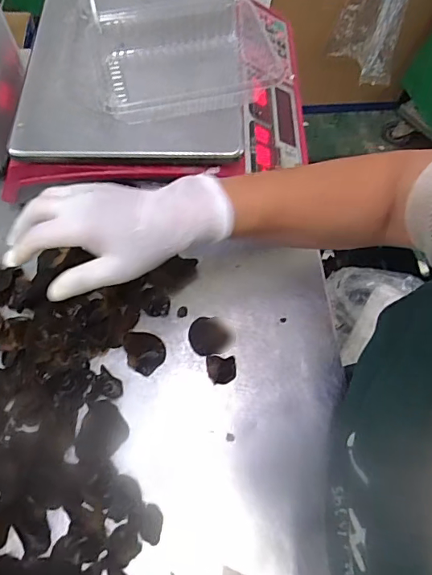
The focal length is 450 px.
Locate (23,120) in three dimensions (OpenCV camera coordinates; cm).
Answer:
(-18.6, -16.1, 40.8)

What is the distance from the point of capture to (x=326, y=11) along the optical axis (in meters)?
1.356

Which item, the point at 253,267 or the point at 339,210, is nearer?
the point at 339,210

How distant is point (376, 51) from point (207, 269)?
1.125m

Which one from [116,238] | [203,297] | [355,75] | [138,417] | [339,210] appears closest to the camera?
[116,238]

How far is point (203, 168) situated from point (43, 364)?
236mm

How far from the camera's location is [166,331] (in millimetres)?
443

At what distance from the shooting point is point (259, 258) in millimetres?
488

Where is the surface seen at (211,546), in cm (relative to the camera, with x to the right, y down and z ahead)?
(-0.6, 20.4, 38.0)

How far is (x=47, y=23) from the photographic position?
46.6 cm

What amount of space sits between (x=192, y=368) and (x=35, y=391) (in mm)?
144

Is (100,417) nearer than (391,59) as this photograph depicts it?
Yes

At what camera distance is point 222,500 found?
0.393 metres

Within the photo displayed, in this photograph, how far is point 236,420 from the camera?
41.5cm

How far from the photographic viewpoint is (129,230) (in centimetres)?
31.7

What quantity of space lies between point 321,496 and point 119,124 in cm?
36.9

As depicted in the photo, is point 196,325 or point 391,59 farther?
point 391,59

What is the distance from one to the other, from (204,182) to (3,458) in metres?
0.287

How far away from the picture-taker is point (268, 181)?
35.9 cm

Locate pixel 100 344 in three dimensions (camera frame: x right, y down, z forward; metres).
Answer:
(-0.109, 0.053, 0.420)

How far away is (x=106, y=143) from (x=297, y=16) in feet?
3.970

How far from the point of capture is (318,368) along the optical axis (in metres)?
0.440

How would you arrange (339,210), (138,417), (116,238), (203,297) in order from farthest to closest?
1. (203,297)
2. (138,417)
3. (339,210)
4. (116,238)
